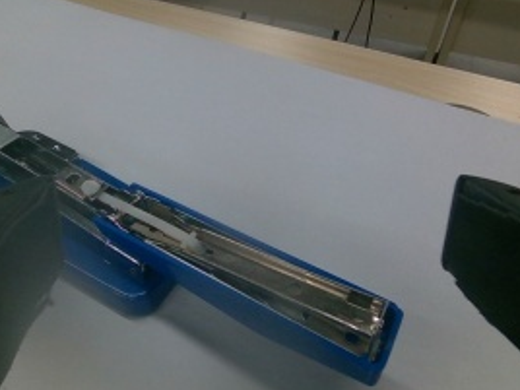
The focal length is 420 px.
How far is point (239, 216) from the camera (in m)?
0.208
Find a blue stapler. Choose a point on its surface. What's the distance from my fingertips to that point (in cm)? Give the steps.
Where the fingertips would meet: at (246, 189), depth ~ 11.2 cm
Blue stapler: at (142, 245), depth ~ 15.4 cm
Ahead = object depth - fingertip depth = 15.4 - 11.2 = 4.2 cm
Right of the fingertips ~ -3.4 cm
Down from the fingertips ~ 2.3 cm
Total distance = sqrt(ahead**2 + right**2 + down**2) = sqrt(4.2**2 + (-3.4)**2 + 2.3**2) = 5.9 cm
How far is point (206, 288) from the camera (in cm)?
14.7
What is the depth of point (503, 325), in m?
0.078
